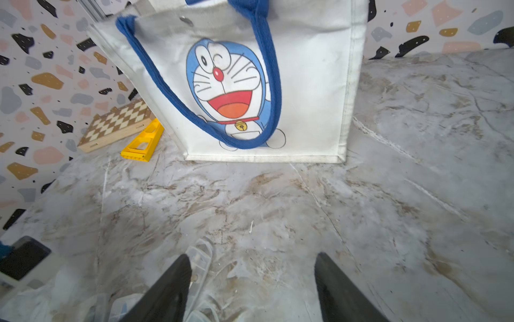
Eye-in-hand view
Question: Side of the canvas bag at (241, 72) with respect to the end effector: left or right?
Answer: Should be left.

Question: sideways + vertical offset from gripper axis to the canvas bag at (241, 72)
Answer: Move 0.016 metres to the left and 0.079 metres up.

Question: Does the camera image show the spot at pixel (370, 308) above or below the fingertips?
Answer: The spot at pixel (370, 308) appears below the fingertips in the camera image.

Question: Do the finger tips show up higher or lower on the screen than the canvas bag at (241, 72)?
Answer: The finger tips are lower in the picture.

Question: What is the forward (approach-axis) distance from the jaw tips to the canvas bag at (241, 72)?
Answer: Something like 0.179 metres.

